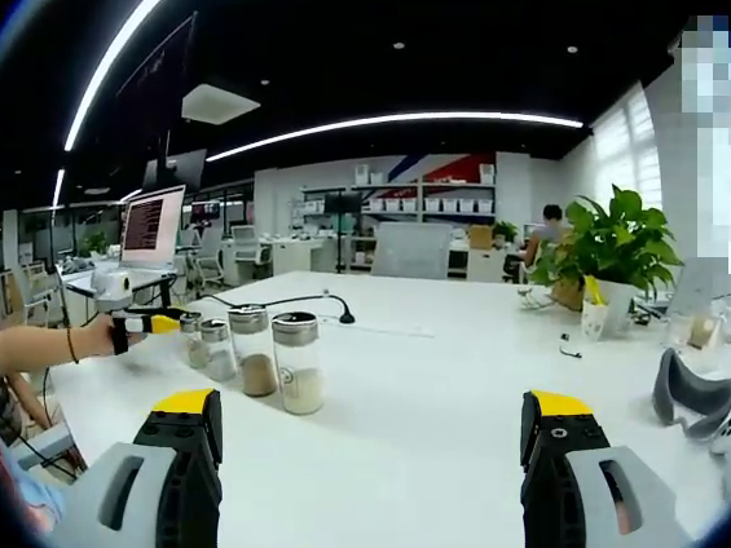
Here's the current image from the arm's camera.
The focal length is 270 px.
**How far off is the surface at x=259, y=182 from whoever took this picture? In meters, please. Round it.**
5.7

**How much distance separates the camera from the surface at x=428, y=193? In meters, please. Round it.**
5.1

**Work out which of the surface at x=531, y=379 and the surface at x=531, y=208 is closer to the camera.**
surface at x=531, y=379

